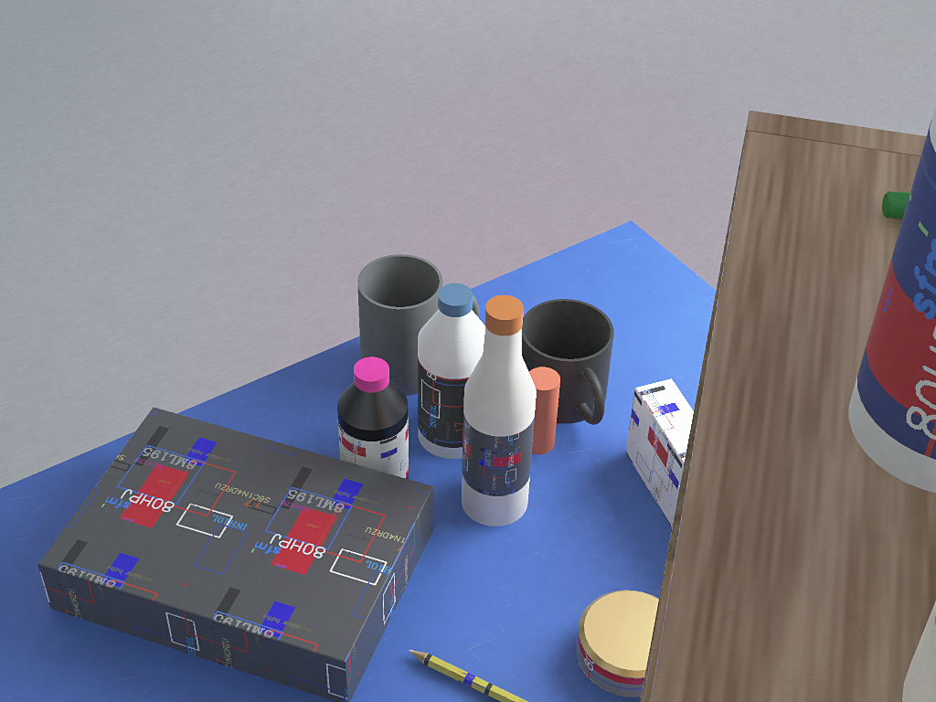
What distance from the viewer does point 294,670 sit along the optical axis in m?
1.11

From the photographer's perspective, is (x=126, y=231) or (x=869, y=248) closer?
(x=869, y=248)

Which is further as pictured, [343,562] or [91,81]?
[91,81]

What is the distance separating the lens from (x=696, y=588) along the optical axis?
0.44 metres

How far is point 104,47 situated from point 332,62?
498mm

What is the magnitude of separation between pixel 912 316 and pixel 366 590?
2.450 feet

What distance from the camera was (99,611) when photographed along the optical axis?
115.4cm

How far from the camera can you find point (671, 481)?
1233 mm

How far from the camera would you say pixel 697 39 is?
3.15m

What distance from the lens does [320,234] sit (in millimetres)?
2611

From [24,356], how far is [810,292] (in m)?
2.01

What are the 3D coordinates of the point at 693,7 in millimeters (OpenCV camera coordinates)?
(516, -787, 3250)

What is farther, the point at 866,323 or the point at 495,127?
the point at 495,127

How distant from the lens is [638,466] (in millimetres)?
1300

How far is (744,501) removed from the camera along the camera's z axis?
0.47m

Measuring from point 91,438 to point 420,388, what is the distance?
1.10 meters

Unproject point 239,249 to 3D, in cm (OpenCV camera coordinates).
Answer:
(-41.4, -18.5, 257.5)
